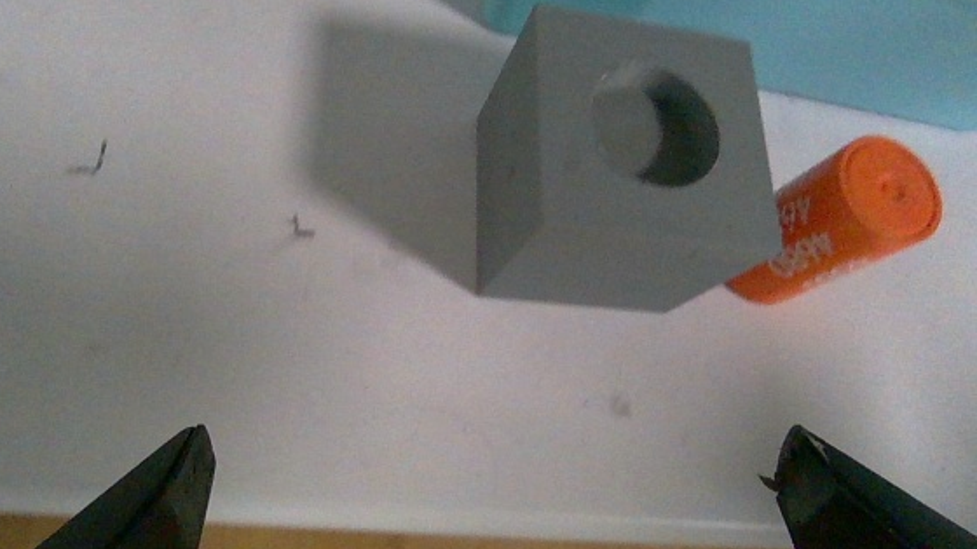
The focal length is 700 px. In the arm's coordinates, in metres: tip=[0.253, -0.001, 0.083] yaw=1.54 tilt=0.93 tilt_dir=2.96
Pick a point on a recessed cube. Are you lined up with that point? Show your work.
Recessed cube: pixel (620, 166)
Where the gripper would land if lowered vertically: (340, 519)
Offset right in the picture ≈ 0.087 m
Offset up in the picture ≈ 0.121 m
Picture right, in the arm's axes = (cos(yaw), sin(yaw)) = (cos(1.54), sin(1.54)) = (0.031, 1.000)
Picture up, in the arm's axes = (-sin(yaw), cos(yaw)) = (-1.000, 0.031)
Move = offset right * picture right + offset up * picture up = 0.087 * (0.031, 1.000) + 0.121 * (-1.000, 0.031) = (-0.118, 0.091) m
New position = tip + move = (0.253, -0.001) + (-0.118, 0.091) = (0.135, 0.090) m
Length of the move = sqrt((-0.118)^2 + 0.091^2) = 0.149 m
Lined up (within 0.02 m)? 0.149 >= 0.02, so no
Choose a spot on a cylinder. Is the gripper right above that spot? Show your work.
Cylinder: pixel (838, 218)
Where the gripper would land if lowered vertically: (340, 519)
Offset right in the picture ≈ 0.174 m
Offset up in the picture ≈ 0.107 m
Picture right, in the arm's axes = (cos(yaw), sin(yaw)) = (cos(1.54), sin(1.54)) = (0.031, 1.000)
Picture up, in the arm's axes = (-sin(yaw), cos(yaw)) = (-1.000, 0.031)
Move = offset right * picture right + offset up * picture up = 0.174 * (0.031, 1.000) + 0.107 * (-1.000, 0.031) = (-0.102, 0.177) m
New position = tip + move = (0.253, -0.001) + (-0.102, 0.177) = (0.151, 0.176) m
Length of the move = sqrt((-0.102)^2 + 0.177^2) = 0.204 m
Lined up (within 0.02 m)? 0.204 >= 0.02, so no
